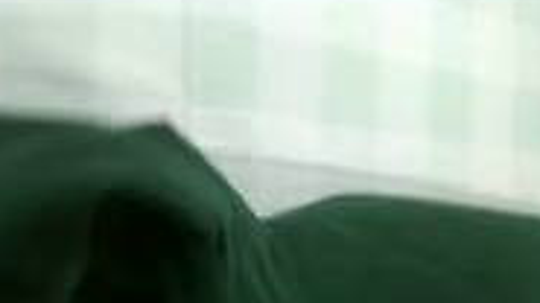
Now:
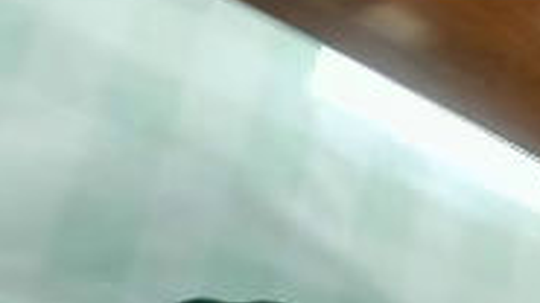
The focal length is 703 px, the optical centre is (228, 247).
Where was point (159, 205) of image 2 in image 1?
out of view
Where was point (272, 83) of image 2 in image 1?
out of view
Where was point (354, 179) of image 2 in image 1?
out of view
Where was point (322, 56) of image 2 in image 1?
out of view
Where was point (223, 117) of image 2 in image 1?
out of view
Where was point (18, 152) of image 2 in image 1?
out of view
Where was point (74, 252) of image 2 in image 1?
out of view
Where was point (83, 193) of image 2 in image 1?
out of view
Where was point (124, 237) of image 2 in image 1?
out of view
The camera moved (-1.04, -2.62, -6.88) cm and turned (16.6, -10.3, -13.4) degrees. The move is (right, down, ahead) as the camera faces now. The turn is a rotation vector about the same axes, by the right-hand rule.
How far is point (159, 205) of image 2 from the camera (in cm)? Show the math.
Match in image 1: out of view, so can't triangulate
Estimated depth ≈ 34.0 cm
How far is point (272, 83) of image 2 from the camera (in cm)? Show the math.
Match in image 1: out of view, so can't triangulate
Estimated depth ≈ 37.3 cm
